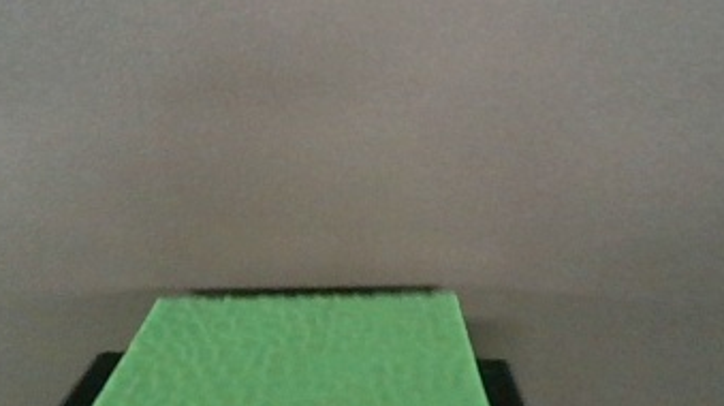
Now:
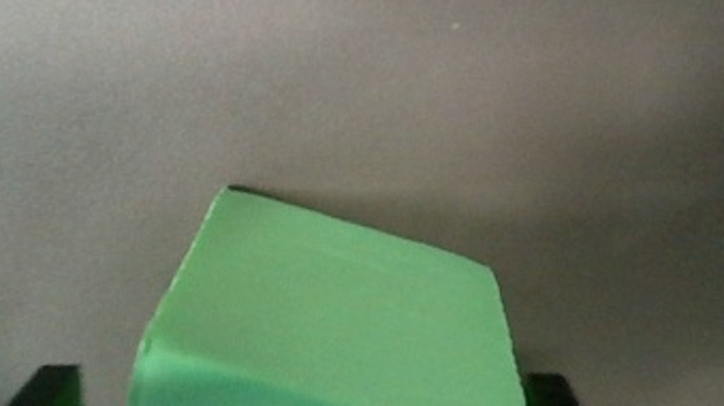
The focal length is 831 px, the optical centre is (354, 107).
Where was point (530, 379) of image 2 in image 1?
on the gripper
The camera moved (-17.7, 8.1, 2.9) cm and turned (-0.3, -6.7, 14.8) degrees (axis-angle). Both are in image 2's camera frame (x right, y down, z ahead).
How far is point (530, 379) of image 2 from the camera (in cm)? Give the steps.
Match in image 1: it moves with the camera, so can't triangulate
Estimated depth ≈ 14.9 cm
